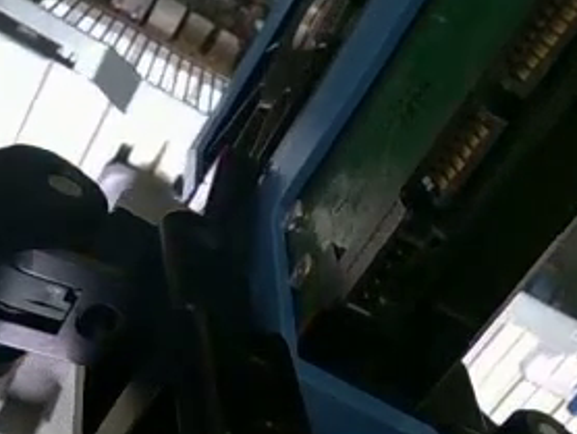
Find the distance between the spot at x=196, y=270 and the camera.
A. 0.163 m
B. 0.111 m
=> B
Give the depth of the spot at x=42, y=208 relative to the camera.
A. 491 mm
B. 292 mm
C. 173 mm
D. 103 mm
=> D
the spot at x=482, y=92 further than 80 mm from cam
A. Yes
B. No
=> A
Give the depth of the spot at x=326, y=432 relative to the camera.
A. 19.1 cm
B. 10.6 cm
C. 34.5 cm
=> B
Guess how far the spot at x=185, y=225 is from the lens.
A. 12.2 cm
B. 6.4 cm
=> A
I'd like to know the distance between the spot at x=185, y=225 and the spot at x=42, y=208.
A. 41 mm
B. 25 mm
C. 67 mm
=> B
